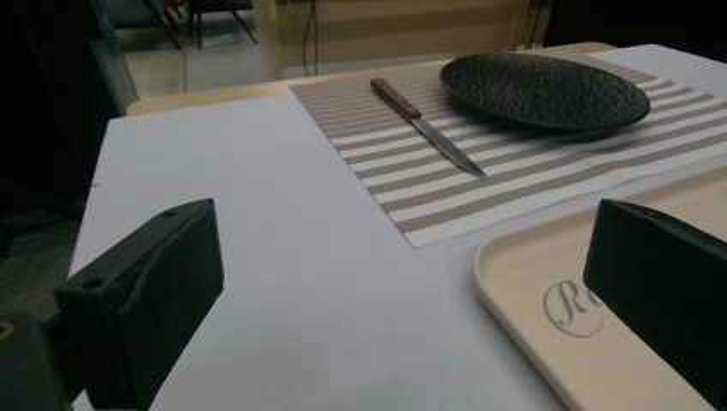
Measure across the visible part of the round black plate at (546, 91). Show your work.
Actual size ≈ 20.3 cm
Opposite edges: (440, 74), (648, 109)
Size in the image = √((648 − 440)² + (109 − 74)²) = 211 px
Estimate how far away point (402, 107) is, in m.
0.38
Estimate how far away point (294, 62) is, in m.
1.52
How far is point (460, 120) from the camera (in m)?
0.37
